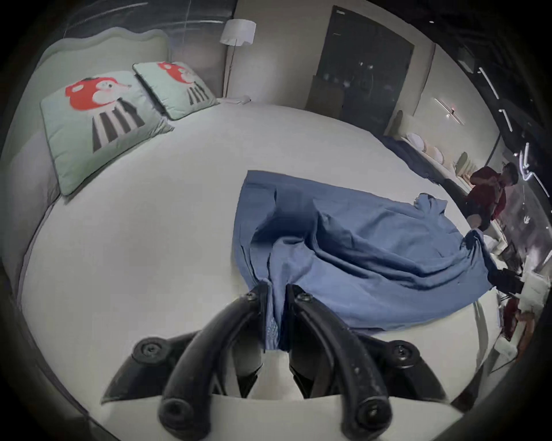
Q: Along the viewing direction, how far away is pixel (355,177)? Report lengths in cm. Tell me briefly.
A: From the lens, pixel (355,177) is about 36.9 cm away.
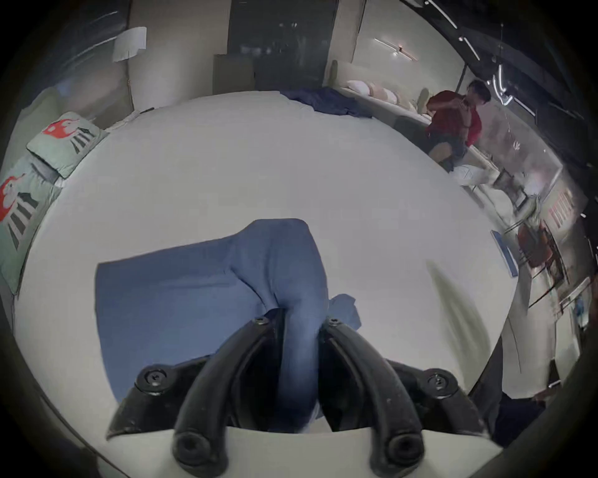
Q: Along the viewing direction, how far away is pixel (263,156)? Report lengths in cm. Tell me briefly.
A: From the lens, pixel (263,156) is about 30.0 cm away.
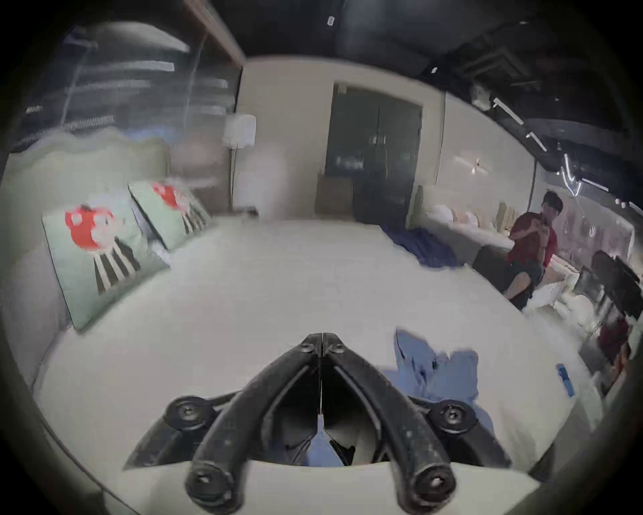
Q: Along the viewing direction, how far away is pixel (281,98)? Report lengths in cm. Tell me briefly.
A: From the lens, pixel (281,98) is about 202.3 cm away.
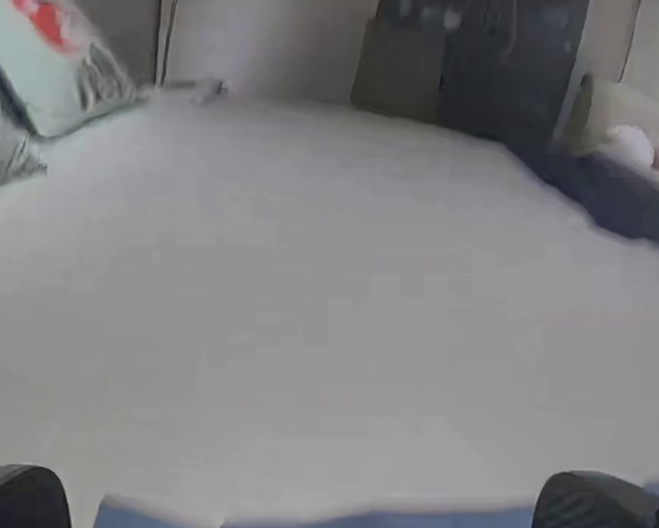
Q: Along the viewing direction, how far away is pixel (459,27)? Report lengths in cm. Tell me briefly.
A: From the lens, pixel (459,27) is about 246.1 cm away.
